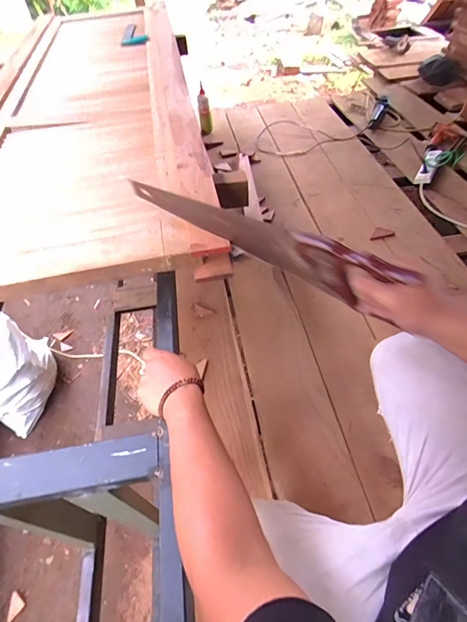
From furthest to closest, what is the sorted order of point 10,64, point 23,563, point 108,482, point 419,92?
point 419,92 → point 23,563 → point 10,64 → point 108,482

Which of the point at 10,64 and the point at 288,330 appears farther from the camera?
the point at 10,64

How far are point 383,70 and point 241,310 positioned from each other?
1817 millimetres

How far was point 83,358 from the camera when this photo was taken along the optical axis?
1914 millimetres

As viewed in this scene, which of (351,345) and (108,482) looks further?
(351,345)

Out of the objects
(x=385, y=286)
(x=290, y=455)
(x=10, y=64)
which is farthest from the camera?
(x=10, y=64)

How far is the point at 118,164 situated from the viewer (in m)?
0.774

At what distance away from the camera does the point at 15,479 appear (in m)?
0.471

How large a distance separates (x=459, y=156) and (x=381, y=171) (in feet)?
0.933

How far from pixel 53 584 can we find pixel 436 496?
4.906 ft

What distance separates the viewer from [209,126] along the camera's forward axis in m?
1.780

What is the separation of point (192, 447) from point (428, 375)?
1.103ft

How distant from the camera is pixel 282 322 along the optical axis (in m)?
1.064

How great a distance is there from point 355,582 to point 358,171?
150.6 cm

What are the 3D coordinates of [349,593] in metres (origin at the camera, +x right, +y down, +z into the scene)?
(0.138, 0.337, 0.421)

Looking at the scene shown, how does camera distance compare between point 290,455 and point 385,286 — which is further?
point 290,455

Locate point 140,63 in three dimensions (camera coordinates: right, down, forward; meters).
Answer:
(-0.296, -0.784, 1.120)

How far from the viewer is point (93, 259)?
56.9cm

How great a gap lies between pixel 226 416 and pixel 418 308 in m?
0.610

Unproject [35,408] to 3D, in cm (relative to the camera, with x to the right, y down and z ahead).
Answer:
(-90.5, 44.5, 161.4)

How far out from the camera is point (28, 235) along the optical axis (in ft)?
2.086

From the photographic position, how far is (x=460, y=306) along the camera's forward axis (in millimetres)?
1031

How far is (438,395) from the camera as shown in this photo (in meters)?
0.476
